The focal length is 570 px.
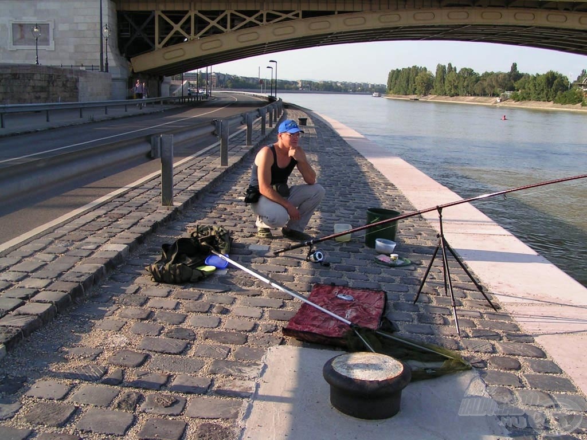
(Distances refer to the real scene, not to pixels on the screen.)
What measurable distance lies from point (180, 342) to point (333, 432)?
52.1 inches

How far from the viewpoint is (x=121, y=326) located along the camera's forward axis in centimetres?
386

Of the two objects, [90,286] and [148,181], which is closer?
[90,286]

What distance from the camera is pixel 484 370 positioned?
3523 mm

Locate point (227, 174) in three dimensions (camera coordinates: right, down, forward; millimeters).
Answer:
(-1231, -847, 10609)

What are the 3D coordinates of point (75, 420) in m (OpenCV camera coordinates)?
(-1.06, 0.97, 2.77)

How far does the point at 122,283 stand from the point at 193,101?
5315 cm

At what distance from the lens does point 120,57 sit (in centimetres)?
4556

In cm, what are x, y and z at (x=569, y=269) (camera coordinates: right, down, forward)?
(351, 63, 725)

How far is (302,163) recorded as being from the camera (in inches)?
245

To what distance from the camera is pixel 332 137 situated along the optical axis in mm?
21688

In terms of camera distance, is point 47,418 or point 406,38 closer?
point 47,418

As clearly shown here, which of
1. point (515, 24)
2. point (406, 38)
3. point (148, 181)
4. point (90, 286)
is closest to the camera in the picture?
point (90, 286)

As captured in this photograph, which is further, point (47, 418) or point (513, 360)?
point (513, 360)

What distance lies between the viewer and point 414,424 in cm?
289

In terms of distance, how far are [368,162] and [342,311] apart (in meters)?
10.5

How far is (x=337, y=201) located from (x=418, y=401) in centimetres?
592

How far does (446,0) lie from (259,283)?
155 feet

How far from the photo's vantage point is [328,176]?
1154 centimetres

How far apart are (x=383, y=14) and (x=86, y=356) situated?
47.5 metres

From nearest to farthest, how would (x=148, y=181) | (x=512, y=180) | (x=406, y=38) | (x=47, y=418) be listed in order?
(x=47, y=418)
(x=148, y=181)
(x=512, y=180)
(x=406, y=38)

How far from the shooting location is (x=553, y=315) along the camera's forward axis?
4.51 meters

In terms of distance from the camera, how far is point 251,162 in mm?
12766
